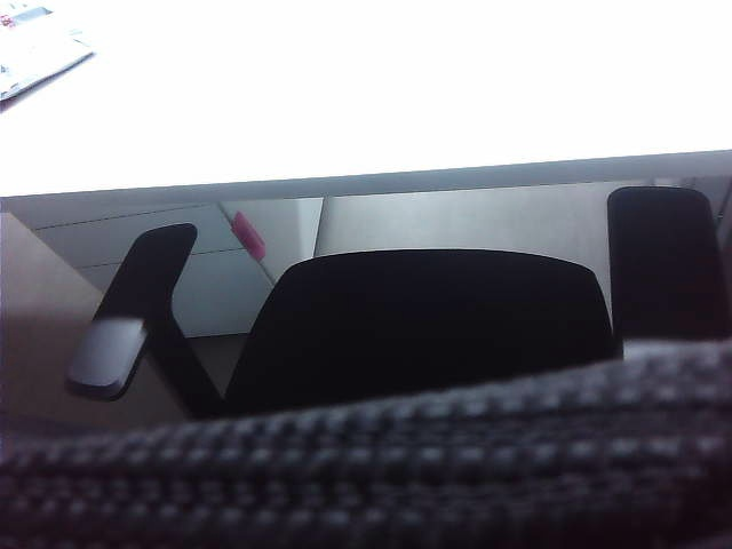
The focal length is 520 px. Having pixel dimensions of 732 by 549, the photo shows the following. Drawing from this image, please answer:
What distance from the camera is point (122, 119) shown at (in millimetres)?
610

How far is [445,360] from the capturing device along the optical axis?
0.59 m

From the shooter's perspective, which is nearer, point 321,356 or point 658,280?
point 658,280

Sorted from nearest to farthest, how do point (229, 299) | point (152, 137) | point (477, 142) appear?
point (477, 142) < point (152, 137) < point (229, 299)

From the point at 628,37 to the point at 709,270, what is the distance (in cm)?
22.1

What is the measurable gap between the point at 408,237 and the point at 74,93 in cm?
88.2

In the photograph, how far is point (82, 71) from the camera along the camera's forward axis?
28.84 inches

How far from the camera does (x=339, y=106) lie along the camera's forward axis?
0.52m

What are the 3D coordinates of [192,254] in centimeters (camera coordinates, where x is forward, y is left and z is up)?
(107.5, 37.1, 3.8)

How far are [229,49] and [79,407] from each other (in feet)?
3.68

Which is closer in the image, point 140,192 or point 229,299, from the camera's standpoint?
point 140,192

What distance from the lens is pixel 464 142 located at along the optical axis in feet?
1.43

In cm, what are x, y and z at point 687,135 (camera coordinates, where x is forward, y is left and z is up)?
(38.1, -23.0, 10.0)

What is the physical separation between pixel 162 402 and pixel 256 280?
45.3 cm

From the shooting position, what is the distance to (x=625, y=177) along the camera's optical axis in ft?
1.31

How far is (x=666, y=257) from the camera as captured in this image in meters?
0.48

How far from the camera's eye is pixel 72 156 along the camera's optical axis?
583 mm
